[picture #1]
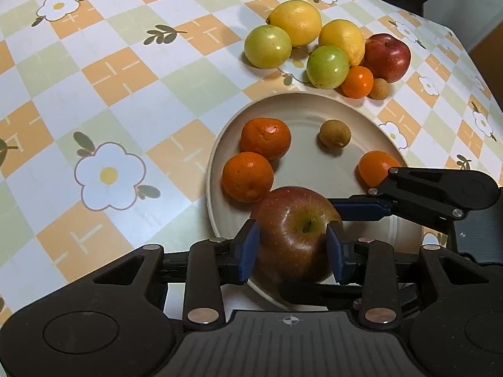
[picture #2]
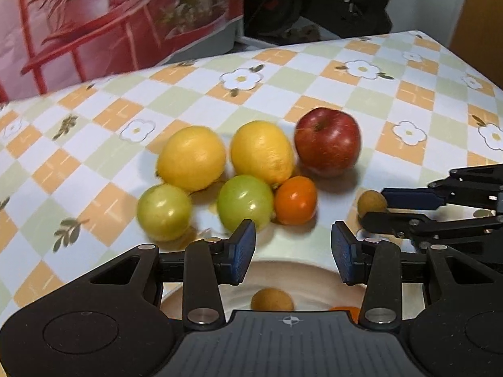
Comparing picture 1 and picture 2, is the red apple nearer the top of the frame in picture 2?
no
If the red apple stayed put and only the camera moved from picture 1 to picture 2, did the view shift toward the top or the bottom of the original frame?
the top
